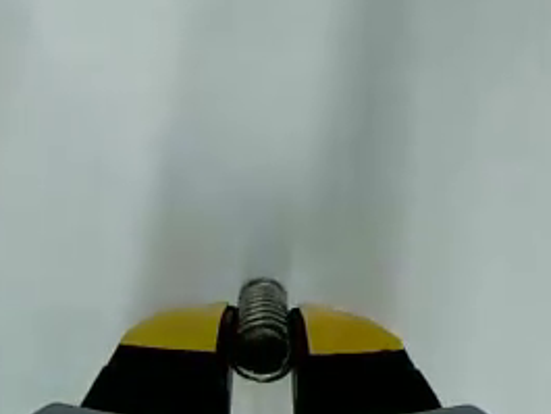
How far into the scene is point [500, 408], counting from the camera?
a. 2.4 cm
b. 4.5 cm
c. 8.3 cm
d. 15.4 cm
d
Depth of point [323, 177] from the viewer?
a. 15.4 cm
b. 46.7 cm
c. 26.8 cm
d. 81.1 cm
a
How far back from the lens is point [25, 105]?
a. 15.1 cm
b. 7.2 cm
a
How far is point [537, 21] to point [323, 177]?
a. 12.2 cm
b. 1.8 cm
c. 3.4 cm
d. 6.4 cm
a
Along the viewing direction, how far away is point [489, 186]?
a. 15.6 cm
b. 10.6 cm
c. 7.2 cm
a
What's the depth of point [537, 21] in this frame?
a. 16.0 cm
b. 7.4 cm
a
